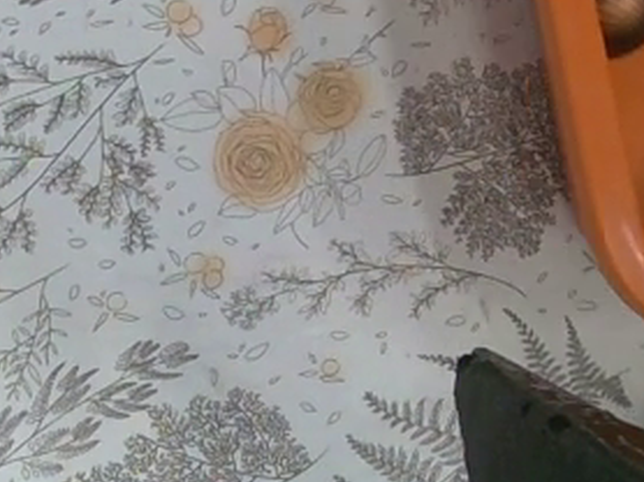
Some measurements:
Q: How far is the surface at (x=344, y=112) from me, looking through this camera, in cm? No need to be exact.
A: Around 40 cm.
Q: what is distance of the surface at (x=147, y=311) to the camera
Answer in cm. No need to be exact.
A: Around 37 cm.
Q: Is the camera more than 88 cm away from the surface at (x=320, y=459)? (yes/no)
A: No.
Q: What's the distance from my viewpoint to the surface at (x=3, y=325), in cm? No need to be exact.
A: Around 36 cm.
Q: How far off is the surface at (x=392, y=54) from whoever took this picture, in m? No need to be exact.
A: Around 0.40 m.
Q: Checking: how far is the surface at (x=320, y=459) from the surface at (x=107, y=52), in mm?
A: Around 195 mm.
